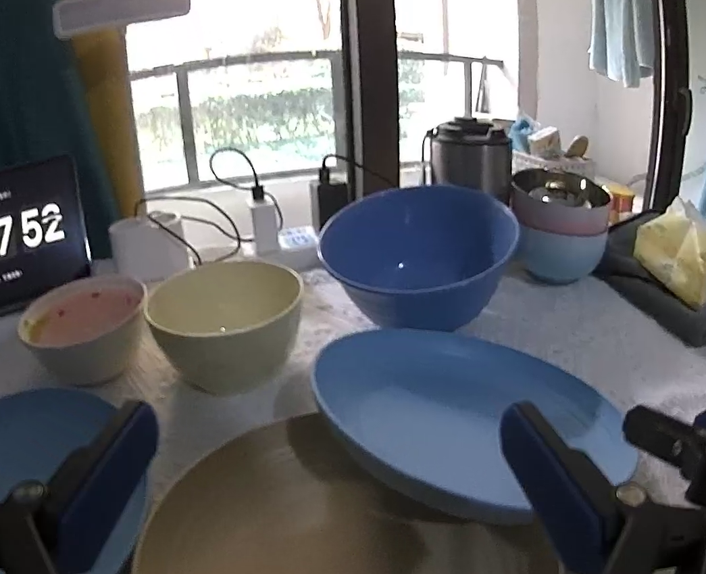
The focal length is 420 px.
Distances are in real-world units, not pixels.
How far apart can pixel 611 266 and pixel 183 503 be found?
466mm

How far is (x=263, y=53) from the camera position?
1.748 meters

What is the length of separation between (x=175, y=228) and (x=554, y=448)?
1.486 feet

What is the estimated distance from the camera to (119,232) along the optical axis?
42.0 cm

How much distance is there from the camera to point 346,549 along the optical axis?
177 millimetres

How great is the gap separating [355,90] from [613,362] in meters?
0.509

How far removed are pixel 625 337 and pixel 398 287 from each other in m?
0.226

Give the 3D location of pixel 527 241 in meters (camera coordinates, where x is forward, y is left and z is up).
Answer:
(0.401, -0.182, 0.047)

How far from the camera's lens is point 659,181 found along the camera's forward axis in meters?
0.837

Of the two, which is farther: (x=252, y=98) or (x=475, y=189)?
(x=252, y=98)

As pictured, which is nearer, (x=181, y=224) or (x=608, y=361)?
(x=608, y=361)

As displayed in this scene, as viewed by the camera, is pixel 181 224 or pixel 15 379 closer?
pixel 15 379

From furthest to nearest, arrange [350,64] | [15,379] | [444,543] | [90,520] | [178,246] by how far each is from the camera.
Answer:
[350,64], [178,246], [15,379], [444,543], [90,520]

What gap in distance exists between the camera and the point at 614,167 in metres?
2.104

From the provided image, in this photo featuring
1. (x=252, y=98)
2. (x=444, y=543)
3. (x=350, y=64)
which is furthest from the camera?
(x=252, y=98)

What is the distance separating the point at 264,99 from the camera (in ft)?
6.086

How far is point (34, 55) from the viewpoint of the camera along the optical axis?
32.0 centimetres

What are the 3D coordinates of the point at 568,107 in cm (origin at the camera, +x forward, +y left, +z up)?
(207.2, -130.5, 106.1)

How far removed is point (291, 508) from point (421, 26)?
2.345m

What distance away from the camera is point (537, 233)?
386 millimetres

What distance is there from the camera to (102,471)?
0.075 meters

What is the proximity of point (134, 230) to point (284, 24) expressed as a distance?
1756 millimetres

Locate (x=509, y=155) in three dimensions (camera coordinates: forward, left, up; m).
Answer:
(0.376, -0.157, 0.129)
